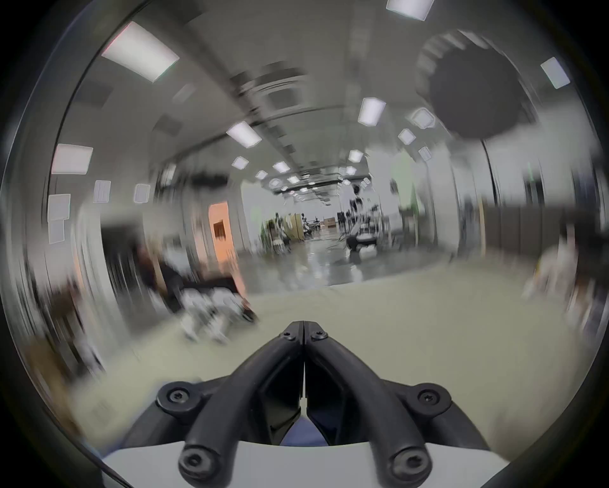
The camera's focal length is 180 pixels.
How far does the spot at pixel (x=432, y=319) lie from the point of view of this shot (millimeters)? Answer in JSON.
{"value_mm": 445}

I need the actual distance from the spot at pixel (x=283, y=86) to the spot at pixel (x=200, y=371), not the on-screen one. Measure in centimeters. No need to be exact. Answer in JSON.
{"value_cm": 359}

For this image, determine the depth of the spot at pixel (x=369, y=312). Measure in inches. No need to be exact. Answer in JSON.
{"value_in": 24}

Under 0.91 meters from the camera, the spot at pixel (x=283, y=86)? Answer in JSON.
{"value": false}

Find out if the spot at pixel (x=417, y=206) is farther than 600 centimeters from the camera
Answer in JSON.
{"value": false}

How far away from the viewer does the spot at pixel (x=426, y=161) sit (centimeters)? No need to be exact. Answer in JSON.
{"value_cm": 261}

